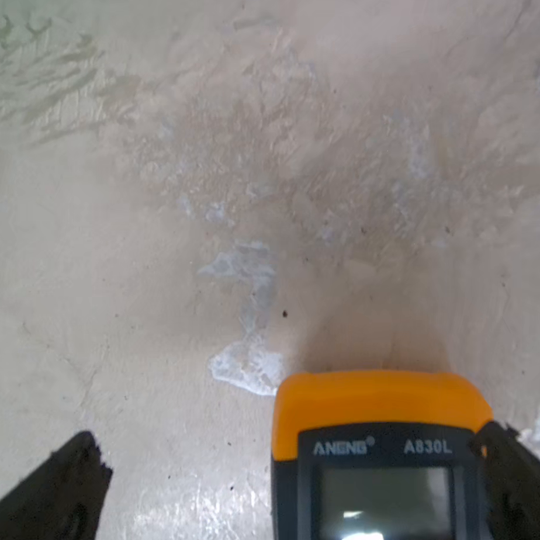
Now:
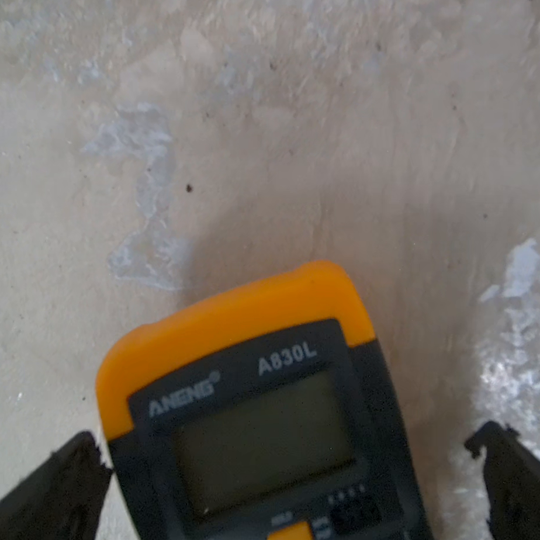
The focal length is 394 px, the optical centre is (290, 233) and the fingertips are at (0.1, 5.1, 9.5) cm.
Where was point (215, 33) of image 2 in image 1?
[320, 199]
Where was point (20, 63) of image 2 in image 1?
[160, 196]
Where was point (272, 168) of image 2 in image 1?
[354, 308]
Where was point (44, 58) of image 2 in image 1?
[180, 195]
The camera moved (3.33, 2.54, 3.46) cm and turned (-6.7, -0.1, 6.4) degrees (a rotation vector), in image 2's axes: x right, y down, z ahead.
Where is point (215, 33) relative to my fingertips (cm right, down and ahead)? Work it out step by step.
Match in image 1: (320, 199)
Lens distortion: small, but non-square pixels can throw off triangulation
Depth by eye ≈ 12.3 cm
Right of the camera ≈ -2.3 cm
Down from the camera ≈ -5.8 cm
From the fingertips = (right, down, depth) − fingertips = (-2.3, -5.8, 12.3) − (0.1, 5.1, 9.5) = (-2.4, -10.9, 2.8) cm
Would the fingertips close on that exact spot? no
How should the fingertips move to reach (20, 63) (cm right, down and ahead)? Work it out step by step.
Match in image 1: (160, 196)
Lens distortion: small
Without the rotation = (160, 196) rotated by (6.7, 0.1, -6.4) degrees = (153, 164)
Shift in x = 153 − 20 = 133 px
Pixels from centre = 153 − 290 = -137 px
Depth = (focal length × move right − pixels from centre × move ahead) ÷ shift = (394 × 3.33 − (-137) × 3.46) ÷ 133 = (1312.02 − (-474.02)) ÷ 133 = 1786.04 ÷ 133 = 13.4 cm
Right of the camera ≈ -9.2 cm
Down from the camera ≈ -5.4 cm
From the fingertips = (right, down, depth) − fingertips = (-9.2, -5.4, 13.4) − (0.1, 5.1, 9.5) = (-9.3, -10.5, 3.9) cm
Would the fingertips close on that exact spot? no
